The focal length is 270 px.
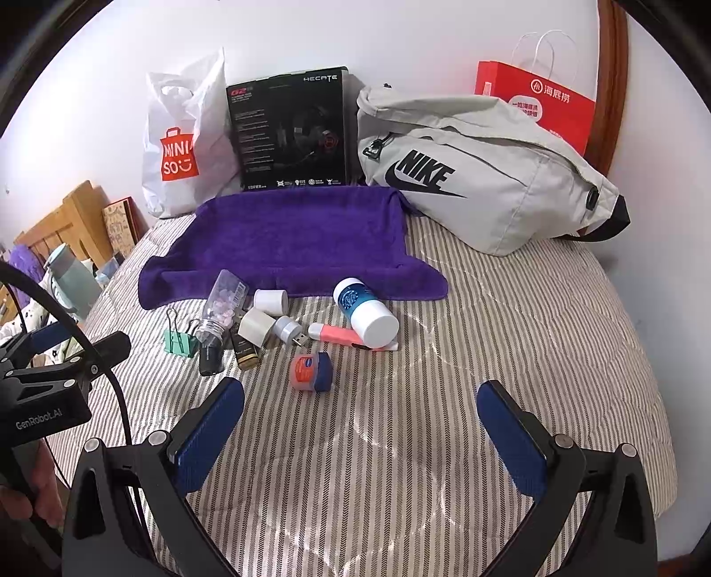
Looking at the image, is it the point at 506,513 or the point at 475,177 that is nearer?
the point at 506,513

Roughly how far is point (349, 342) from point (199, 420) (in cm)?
19.3

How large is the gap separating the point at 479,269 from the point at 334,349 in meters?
0.22

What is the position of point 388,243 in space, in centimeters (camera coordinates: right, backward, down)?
(3.6, -36.4, -7.9)

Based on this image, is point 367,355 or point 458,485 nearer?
point 458,485

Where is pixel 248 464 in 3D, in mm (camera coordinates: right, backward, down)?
(-94, -186, 137)

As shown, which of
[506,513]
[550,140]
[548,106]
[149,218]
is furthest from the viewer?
[149,218]

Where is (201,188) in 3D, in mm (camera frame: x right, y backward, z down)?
(-306, -426, -218)

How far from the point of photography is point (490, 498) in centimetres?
16.1

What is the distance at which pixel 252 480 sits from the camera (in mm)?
177

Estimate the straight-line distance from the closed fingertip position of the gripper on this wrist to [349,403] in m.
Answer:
0.11

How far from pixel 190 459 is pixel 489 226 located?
14.74 inches

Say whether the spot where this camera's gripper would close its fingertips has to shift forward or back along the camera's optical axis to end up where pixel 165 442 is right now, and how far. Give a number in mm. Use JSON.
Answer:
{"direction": "back", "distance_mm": 70}

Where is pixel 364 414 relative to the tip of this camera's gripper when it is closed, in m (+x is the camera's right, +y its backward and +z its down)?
(0.002, -0.090, 0.059)

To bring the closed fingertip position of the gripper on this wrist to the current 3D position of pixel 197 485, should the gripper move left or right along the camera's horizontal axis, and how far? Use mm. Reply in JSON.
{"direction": "left", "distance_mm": 53}

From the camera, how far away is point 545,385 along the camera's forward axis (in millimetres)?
225

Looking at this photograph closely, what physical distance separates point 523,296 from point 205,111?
57.8cm

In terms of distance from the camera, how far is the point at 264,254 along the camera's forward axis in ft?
1.17

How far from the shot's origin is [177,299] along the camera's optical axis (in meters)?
0.31

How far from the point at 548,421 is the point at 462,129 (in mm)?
378

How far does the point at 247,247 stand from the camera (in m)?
0.37

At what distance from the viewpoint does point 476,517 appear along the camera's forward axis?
0.15 metres

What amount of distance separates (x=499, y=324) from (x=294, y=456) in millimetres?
247

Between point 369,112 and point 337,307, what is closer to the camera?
point 337,307

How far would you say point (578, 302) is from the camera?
0.30 m

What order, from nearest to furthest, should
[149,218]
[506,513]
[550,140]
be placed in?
[506,513] → [550,140] → [149,218]

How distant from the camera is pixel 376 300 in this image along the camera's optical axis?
0.25 m
